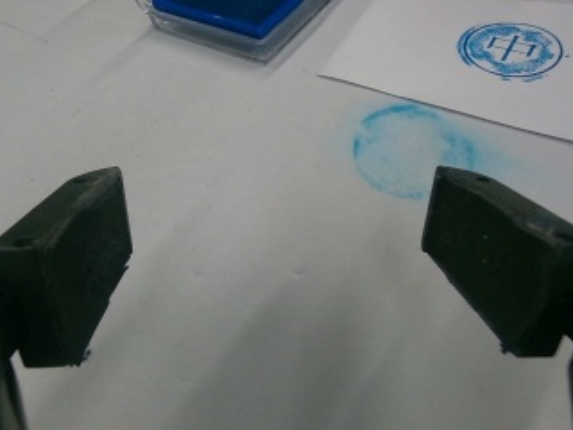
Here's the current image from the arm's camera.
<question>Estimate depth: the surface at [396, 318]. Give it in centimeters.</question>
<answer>12.4 cm.</answer>
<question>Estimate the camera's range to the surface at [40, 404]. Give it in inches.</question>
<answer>4.7 in.</answer>
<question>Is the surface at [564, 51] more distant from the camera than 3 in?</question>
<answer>Yes.</answer>
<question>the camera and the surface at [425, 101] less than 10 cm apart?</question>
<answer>No.</answer>
